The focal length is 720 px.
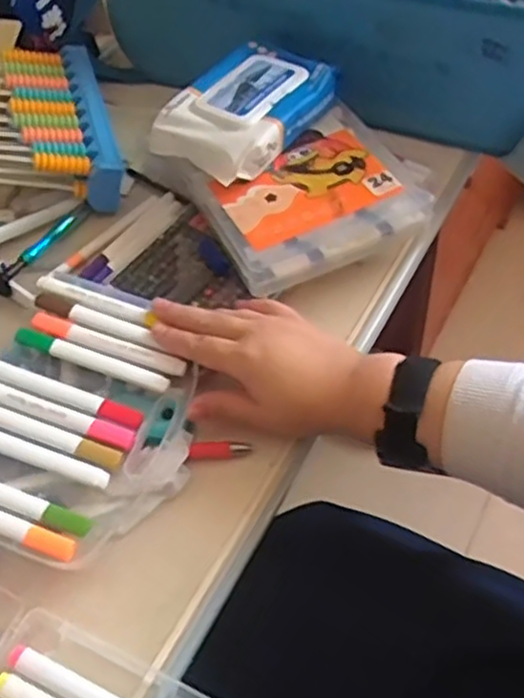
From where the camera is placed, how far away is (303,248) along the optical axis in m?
0.551

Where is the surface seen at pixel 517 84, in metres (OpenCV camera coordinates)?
(0.212, -0.219, 0.590)

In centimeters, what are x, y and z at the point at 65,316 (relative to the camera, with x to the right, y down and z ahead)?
(-14.6, -2.5, 53.9)

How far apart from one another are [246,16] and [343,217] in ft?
0.772

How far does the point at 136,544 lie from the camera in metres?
0.479

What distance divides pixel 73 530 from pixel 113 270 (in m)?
0.236

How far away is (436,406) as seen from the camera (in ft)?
1.398

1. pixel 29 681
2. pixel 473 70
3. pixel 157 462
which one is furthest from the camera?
pixel 473 70

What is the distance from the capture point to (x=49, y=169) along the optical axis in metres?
0.621

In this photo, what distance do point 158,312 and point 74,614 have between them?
0.697ft

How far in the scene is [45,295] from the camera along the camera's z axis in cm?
55.0

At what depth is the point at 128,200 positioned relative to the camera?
2.196 feet

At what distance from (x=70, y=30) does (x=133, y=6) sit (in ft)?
0.504

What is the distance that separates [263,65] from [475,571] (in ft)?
1.441

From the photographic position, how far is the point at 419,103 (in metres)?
0.643

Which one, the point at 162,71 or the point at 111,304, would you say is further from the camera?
the point at 162,71

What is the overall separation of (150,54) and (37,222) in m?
0.223

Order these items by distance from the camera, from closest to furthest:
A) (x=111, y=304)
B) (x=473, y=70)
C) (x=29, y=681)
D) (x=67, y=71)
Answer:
(x=29, y=681) → (x=111, y=304) → (x=473, y=70) → (x=67, y=71)

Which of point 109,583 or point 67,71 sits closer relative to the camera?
point 109,583

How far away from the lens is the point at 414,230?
0.575 metres

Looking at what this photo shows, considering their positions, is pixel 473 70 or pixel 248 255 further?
pixel 473 70

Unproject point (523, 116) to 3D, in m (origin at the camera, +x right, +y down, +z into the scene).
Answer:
(0.224, -0.199, 0.609)

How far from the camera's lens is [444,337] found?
4.034 feet
